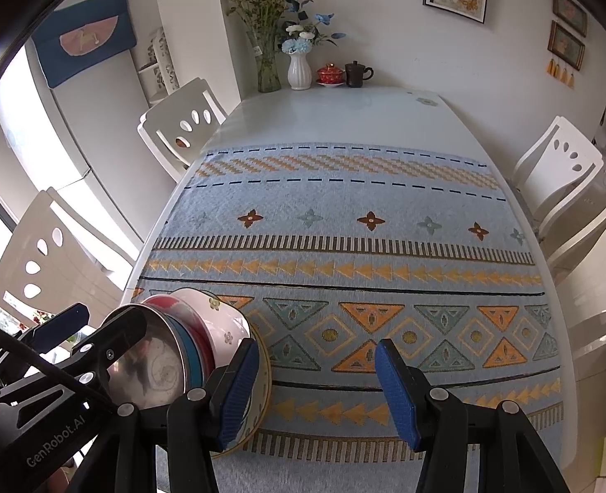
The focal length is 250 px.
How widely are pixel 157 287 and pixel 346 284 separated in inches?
11.73

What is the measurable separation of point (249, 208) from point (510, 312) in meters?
0.466

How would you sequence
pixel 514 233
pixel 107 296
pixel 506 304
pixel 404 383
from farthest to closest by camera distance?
pixel 107 296 → pixel 514 233 → pixel 506 304 → pixel 404 383

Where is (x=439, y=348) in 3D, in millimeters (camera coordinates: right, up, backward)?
(171, -123, -266)

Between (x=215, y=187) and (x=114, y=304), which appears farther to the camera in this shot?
(x=114, y=304)

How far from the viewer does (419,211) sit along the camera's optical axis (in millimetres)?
409

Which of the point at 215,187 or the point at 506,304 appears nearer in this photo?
the point at 506,304

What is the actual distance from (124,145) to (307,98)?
32.97 inches

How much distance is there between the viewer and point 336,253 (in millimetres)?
368

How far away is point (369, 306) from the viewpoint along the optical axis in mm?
313

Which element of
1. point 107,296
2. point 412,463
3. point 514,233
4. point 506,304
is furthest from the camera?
point 107,296

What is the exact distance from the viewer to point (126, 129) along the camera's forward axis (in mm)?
881

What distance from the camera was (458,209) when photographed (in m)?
0.408

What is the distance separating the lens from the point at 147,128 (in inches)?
19.74

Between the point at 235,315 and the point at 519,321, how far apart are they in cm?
40.0

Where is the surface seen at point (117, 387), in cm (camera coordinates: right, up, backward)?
(-17.1, -11.8, -15.8)

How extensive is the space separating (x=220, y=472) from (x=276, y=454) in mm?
75

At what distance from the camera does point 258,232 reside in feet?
1.336

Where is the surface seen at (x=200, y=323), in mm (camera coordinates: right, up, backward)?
(-94, -68, -211)

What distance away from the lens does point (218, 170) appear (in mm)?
541

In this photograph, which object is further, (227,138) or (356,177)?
(227,138)

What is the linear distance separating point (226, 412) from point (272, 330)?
9.59 inches

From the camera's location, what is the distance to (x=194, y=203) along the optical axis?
478 mm
